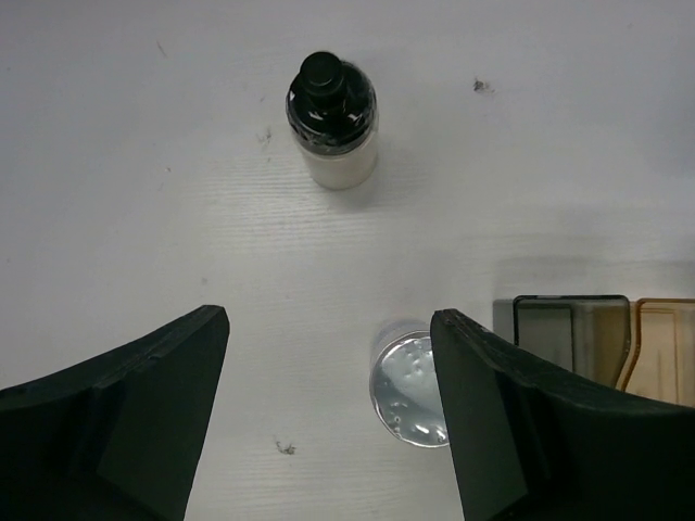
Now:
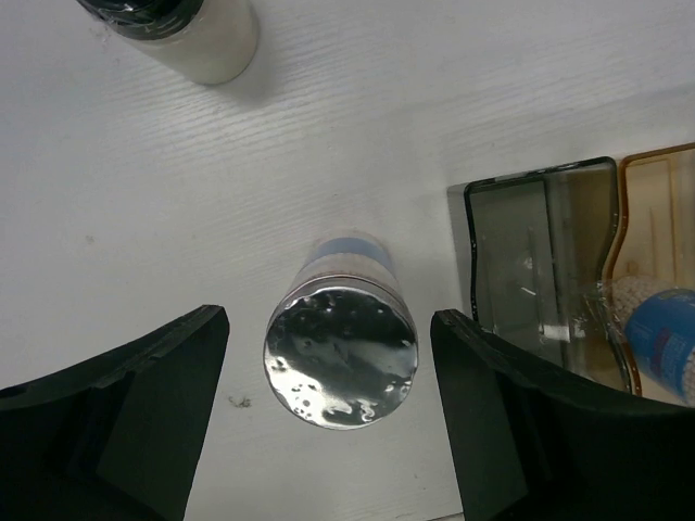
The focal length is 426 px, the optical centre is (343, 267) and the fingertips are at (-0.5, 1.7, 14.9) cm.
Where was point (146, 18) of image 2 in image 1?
[333, 144]
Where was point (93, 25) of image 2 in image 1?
[261, 133]
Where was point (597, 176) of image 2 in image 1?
[616, 310]
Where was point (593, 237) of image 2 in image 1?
[609, 361]
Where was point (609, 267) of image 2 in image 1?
[622, 387]
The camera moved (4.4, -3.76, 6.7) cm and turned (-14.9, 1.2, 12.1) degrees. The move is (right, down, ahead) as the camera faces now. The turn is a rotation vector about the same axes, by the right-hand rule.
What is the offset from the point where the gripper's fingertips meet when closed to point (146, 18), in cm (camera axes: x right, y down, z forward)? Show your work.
In image 1: (333, 144)
Lens distortion: small
Corrected for the turn = (333, 144) rotated by (14.9, -1.2, -12.1) degrees = (281, 18)
Parallax in x = 281 - 146 = 135 px
Pixels from centre = 281 - 343 = -62 px
Depth = (focal length × move right - pixels from centre × move ahead) / parallax = (426 × 4.4 - (-62) × 6.7) / 135 = (1874.4 - (-415.4)) / 135 = 2289.8 / 135 = 17.0 cm
Right of the camera = (x - centre x) × depth / focal length = (146 - 343) × 17.0 / 426 = -7.9 cm
Down from the camera = (y - centre y) × depth / focal length = (18 - 267) × 17.0 / 426 = -9.9 cm
Offset = (right, down, depth) - fingertips = (-7.9, -9.9, 17.0) - (-0.5, 1.7, 14.9) = (-7.4, -11.6, 2.1) cm
Between the fingers? no
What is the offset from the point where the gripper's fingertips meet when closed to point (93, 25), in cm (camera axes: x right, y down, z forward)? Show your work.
In image 1: (261, 133)
Lens distortion: small
Corrected for the turn = (261, 133) rotated by (14.9, -1.2, -12.1) degrees = (199, 22)
Parallax in x = 199 - 93 = 106 px
Pixels from centre = 199 - 343 = -144 px
Depth = (focal length × move right - pixels from centre × move ahead) / parallax = (426 × 4.4 - (-144) × 6.7) / 106 = (1874.4 - (-964.8)) / 106 = 2839.2 / 106 = 26.8 cm
Right of the camera ≈ -15.9 cm
Down from the camera ≈ -15.4 cm
Offset = (right, down, depth) - fingertips = (-15.9, -15.4, 26.8) - (-0.5, 1.7, 14.9) = (-15.4, -17.1, 11.9) cm
Between the fingers? no
